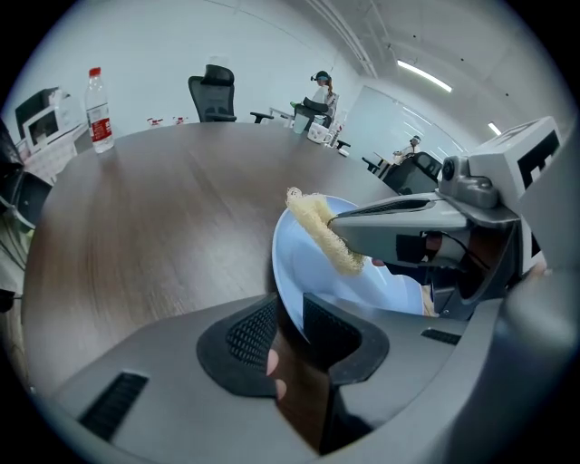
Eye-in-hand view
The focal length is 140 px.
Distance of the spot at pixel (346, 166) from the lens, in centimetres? 56.1 centimetres
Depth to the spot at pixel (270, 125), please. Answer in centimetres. 64.4 centimetres
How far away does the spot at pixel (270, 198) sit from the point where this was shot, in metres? 0.224 metres
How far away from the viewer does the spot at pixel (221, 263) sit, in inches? 5.2 inches
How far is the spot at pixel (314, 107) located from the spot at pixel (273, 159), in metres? 1.966 metres
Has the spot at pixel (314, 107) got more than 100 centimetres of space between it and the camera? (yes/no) Yes
